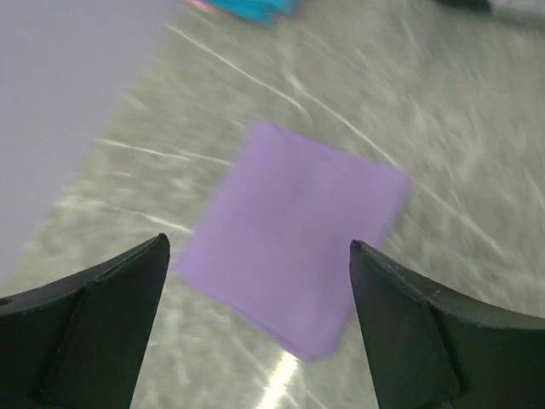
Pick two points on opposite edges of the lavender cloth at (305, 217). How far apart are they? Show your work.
True size ≈ 25.1 cm
Edge pixels: (247, 320), (343, 152)
Size in the image = √((343 - 247)² + (320 - 152)²) = 193 px
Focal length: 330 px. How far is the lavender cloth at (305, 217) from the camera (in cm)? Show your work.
Distance from the camera = focal length · true size / size in the image = 330 · 25.1 / 193 = 42.9 cm
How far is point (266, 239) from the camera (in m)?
0.435
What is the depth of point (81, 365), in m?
0.083
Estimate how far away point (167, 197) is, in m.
0.492
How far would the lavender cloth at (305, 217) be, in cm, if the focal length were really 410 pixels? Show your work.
Distance from the camera = focal length · true size / size in the image = 410 · 25.1 / 193 = 53.3 cm
